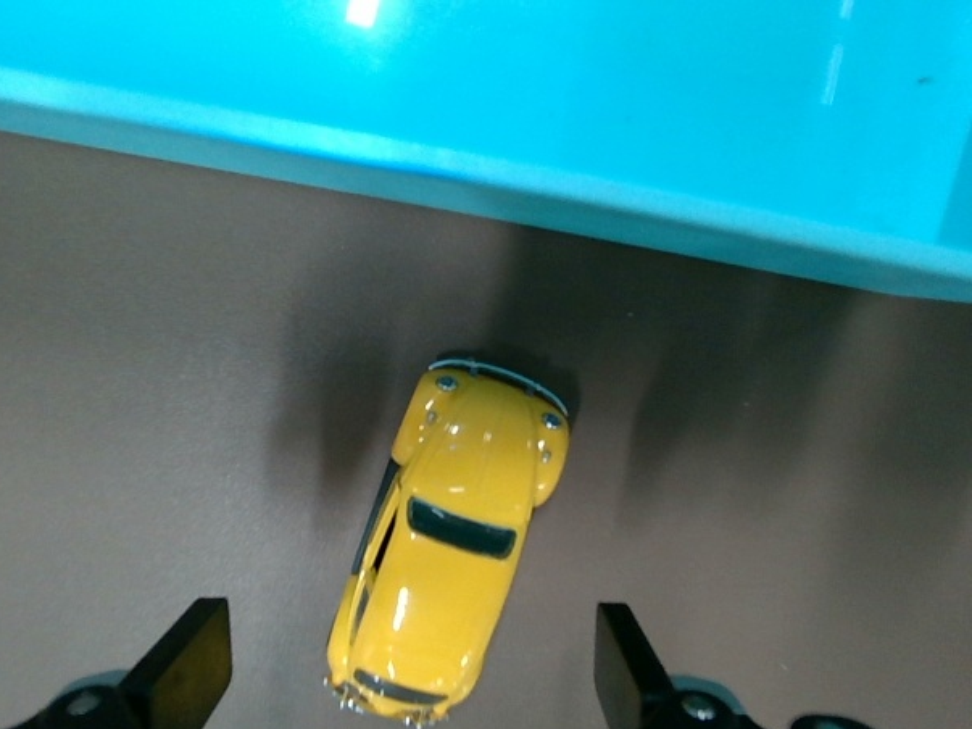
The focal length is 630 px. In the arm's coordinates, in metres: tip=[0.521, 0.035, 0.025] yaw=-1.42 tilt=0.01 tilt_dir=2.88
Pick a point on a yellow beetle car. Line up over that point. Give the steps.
Yellow beetle car: at (453, 550)
Going straight down, the gripper lands at: (419, 612)
Offset right in the image ≈ 0.010 m
Offset up in the image ≈ 0.017 m
Image right, in the arm's axes = (cos(yaw), sin(yaw)) = (cos(-1.42), sin(-1.42)) = (0.150, -0.989)
Image up, in the arm's axes = (-sin(yaw), cos(yaw)) = (0.989, 0.150)
Move = offset right · image right + offset up · image up = 0.010 · (0.150, -0.989) + 0.017 · (0.989, 0.150) = (0.018, -0.007) m
New position = tip + move = (0.521, 0.035) + (0.018, -0.007) = (0.539, 0.028) m
Distance to move = √(0.018² + (-0.007)²) = 0.019 m
Already lined up (within 0.02 m)? 0.019 < 0.02, so yes
